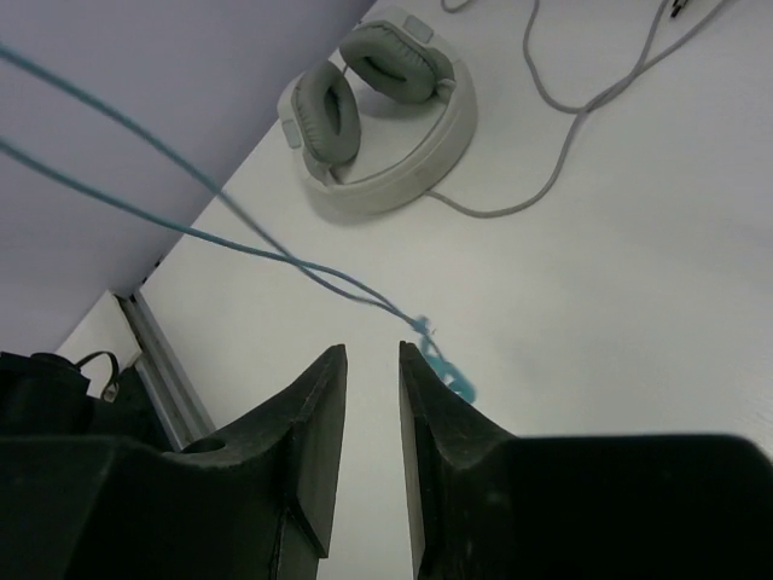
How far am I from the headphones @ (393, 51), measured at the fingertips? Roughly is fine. 14 inches.
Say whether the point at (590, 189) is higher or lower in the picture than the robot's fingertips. Higher.
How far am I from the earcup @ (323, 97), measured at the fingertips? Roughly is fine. 15 inches.
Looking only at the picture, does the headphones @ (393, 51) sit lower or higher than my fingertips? Higher.
